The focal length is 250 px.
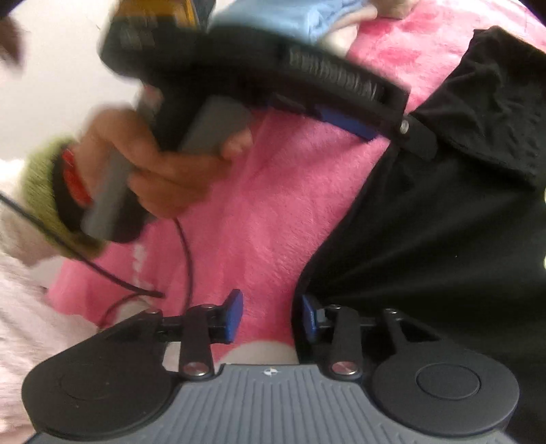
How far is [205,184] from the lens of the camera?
129 mm

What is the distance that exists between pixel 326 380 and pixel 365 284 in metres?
0.104

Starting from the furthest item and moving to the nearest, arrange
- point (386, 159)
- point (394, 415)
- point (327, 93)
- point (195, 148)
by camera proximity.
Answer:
point (386, 159) → point (195, 148) → point (327, 93) → point (394, 415)

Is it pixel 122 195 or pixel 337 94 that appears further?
pixel 122 195

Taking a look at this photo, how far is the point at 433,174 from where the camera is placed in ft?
0.477

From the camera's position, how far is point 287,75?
75 mm

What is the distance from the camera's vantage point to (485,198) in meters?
0.121

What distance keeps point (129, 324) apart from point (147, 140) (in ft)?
0.257

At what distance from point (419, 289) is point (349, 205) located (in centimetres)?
7.4

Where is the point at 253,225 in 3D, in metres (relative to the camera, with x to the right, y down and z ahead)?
(-0.014, -0.008, 0.201)

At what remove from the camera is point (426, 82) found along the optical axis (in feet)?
0.569

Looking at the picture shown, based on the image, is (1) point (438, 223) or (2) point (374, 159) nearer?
(1) point (438, 223)

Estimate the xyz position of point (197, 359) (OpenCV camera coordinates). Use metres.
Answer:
(-0.020, 0.034, 0.062)

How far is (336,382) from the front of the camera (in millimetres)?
54

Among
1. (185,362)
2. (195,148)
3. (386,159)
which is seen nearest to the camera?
(185,362)

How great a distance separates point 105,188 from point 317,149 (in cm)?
15.6

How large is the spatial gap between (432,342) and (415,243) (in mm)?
90

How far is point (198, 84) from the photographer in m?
0.087

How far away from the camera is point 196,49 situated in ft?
0.219

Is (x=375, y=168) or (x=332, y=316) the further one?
(x=375, y=168)

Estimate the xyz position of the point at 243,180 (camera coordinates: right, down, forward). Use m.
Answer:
(-0.024, -0.047, 0.218)

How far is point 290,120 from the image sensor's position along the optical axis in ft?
0.713

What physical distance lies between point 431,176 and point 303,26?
183 millimetres
